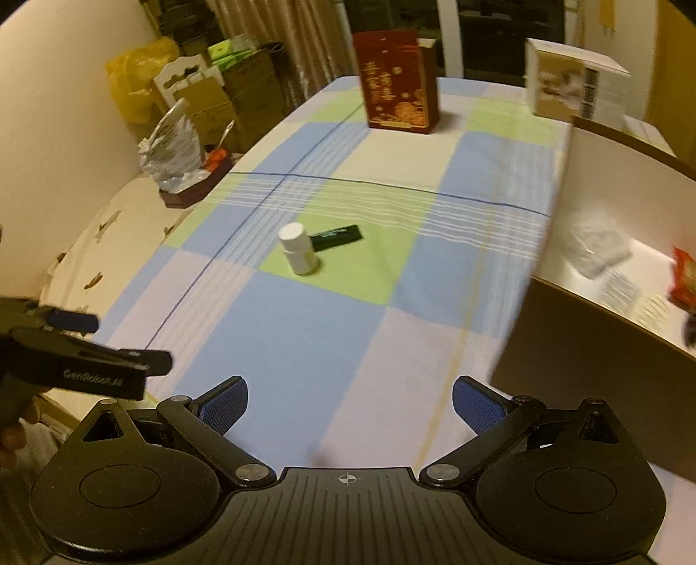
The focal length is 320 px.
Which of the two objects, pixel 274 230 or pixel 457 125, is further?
pixel 457 125

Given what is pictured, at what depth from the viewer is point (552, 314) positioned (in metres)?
0.130

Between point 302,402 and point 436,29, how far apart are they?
2.740 metres

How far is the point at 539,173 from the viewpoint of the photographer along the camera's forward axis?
1.142 feet

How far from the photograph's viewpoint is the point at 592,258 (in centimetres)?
24.1

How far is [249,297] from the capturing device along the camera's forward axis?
314 millimetres

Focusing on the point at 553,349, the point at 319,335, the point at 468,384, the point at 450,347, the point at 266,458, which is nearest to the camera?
the point at 468,384

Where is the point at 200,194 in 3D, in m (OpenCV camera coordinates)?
(-0.500, -0.367, 0.992)

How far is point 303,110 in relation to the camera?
1.937ft

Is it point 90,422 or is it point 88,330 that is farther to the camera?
point 88,330

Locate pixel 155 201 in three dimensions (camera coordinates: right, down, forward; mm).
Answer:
(-772, -404, 1110)

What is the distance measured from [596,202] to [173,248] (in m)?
0.529

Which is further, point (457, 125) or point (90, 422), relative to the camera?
point (457, 125)

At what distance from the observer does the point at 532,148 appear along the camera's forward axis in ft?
1.260

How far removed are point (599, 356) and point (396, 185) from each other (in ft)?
1.026

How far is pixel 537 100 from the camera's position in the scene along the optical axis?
0.414m

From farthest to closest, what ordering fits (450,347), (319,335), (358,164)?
(358,164), (319,335), (450,347)

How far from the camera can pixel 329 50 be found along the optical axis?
129.5 centimetres

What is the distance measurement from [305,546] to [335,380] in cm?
20.8

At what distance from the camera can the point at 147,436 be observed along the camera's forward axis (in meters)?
0.075

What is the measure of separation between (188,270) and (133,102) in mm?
1355

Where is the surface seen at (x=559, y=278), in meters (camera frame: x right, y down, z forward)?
(0.196, -0.022, 0.254)

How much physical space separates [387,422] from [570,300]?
149mm
